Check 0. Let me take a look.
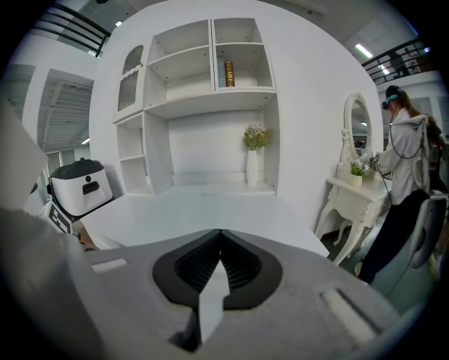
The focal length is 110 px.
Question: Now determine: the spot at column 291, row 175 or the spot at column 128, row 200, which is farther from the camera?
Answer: the spot at column 291, row 175

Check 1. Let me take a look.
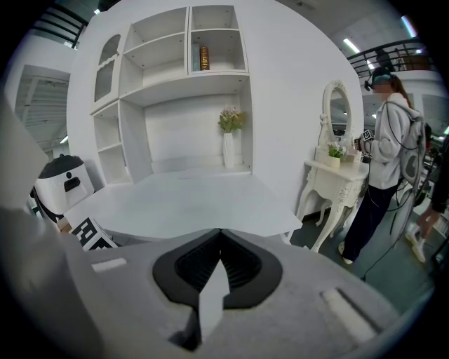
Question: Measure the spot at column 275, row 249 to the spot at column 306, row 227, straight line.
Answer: around 155.1 cm

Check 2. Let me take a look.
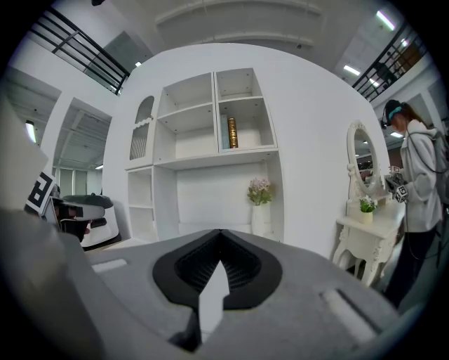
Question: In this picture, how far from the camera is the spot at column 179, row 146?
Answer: around 81.1 cm

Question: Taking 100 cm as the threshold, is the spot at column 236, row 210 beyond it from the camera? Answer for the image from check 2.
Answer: nope

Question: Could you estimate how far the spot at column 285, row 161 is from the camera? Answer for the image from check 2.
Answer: around 68.3 cm

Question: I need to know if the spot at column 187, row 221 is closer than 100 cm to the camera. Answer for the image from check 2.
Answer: yep

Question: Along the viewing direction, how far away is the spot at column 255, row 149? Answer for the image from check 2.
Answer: around 48.1 cm

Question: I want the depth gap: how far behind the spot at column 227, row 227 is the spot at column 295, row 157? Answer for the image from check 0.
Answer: around 36.6 cm

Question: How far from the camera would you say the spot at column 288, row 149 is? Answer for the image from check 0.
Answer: around 67.9 cm

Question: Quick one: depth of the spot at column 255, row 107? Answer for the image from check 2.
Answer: around 57.4 cm

